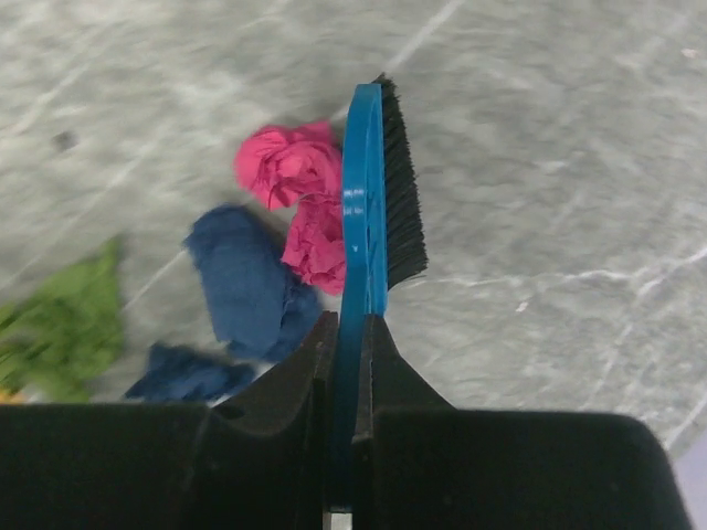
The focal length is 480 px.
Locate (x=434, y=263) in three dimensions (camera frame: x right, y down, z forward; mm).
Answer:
(42, -1, 247)

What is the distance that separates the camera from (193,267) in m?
0.216

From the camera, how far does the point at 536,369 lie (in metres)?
0.305

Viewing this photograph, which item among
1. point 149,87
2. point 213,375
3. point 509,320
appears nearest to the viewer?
point 149,87

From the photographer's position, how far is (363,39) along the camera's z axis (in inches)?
7.44

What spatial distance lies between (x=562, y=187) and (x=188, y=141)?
0.182m

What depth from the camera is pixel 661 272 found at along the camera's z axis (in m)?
0.293

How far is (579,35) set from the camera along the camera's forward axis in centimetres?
21.0

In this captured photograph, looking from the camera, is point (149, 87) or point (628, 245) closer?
point (149, 87)

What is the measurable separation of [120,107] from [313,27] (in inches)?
3.08

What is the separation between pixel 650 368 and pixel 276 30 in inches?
13.02

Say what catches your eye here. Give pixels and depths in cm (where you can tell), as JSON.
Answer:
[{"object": "paper scraps", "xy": [286, 166], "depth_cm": 19.4}, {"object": "blue hand brush", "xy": [367, 187]}]

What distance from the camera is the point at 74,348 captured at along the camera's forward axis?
8.39 inches

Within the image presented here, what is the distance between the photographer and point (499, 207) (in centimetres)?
24.1

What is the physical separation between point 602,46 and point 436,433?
0.240m

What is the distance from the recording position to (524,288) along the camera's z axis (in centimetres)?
27.1

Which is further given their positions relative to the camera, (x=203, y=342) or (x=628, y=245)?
(x=628, y=245)

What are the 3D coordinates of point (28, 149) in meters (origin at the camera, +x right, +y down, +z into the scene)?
(-0.120, -0.042, 0.179)
